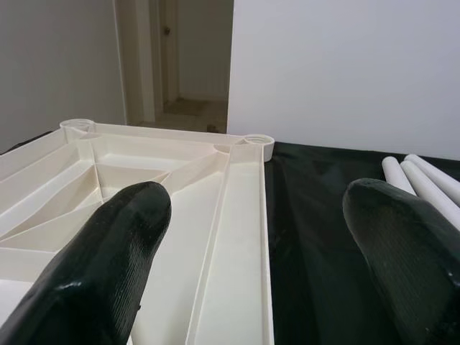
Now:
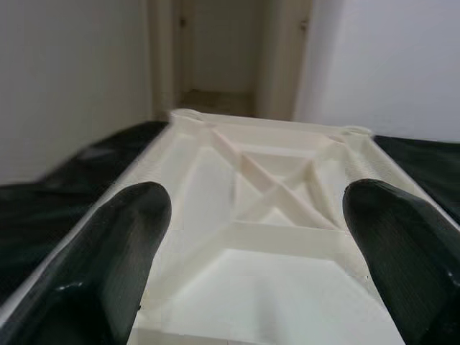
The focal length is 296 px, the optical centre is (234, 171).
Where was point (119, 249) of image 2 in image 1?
on the gripper
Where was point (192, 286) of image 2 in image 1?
[3, 301]
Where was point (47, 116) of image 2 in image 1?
out of view
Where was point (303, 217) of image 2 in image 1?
hidden
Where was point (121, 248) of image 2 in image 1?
on the gripper
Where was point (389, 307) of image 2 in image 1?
on the gripper
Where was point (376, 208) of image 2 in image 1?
on the gripper
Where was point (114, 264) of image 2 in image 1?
on the gripper
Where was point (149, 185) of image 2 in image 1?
on the gripper
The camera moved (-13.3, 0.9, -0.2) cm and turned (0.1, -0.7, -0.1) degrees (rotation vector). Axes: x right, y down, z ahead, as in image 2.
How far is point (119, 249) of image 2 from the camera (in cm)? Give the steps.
In image 1: it moves with the camera, so can't triangulate
Depth by eye ≈ 6.4 cm
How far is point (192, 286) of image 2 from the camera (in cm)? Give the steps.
In image 1: (3, 301)
Lens distortion: small
Without the rotation = (3, 301) rotated by (-0.1, 0.7, 0.1) degrees = (8, 300)
Shift in x = 8 − 192 = -184 px
Pixels from centre = 8 − 234 = -226 px
Depth = (focal length × move right − pixels from centre × move ahead) / shift = (296 × (-13.3) − (-226) × (-0.2)) / (-184) = (-3936.8 − 45.2) / (-184) = -3982 / (-184) = 21.6 cm
